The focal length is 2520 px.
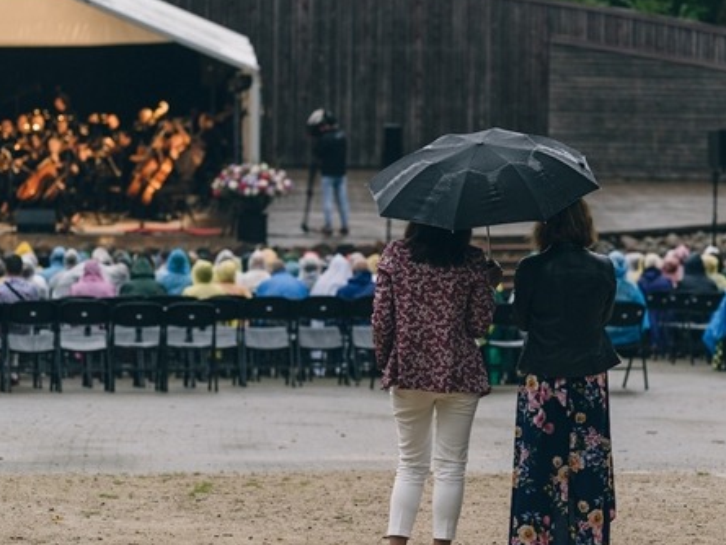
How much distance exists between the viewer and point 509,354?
20702 mm

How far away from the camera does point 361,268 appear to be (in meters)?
22.3

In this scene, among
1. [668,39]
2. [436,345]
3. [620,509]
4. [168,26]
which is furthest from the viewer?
[668,39]

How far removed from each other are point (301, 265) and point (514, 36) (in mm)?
19584

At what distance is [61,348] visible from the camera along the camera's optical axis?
20433 mm

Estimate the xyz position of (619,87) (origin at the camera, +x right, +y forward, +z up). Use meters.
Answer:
(4.17, 40.97, 3.02)

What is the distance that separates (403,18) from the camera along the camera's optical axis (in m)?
42.2

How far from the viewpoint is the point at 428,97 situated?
42.4 m

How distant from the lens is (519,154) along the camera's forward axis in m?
10.5

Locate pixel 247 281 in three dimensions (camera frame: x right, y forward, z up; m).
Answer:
(-1.05, 23.04, -0.08)

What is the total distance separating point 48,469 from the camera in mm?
14718

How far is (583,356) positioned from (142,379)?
36.2 ft

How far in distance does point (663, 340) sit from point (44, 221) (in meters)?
10.3

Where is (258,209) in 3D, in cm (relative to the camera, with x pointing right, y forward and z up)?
(-130, 3164, 79)

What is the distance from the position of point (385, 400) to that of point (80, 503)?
22.1ft

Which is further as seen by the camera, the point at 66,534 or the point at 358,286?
the point at 358,286

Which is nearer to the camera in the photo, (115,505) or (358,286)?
(115,505)

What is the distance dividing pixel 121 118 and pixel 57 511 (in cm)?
2503

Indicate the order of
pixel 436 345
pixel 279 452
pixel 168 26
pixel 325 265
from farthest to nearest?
pixel 168 26 > pixel 325 265 > pixel 279 452 > pixel 436 345

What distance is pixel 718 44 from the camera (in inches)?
1667

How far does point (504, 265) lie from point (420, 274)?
64.6 feet

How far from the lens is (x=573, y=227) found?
10607 millimetres

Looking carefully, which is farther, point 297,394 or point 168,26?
point 168,26
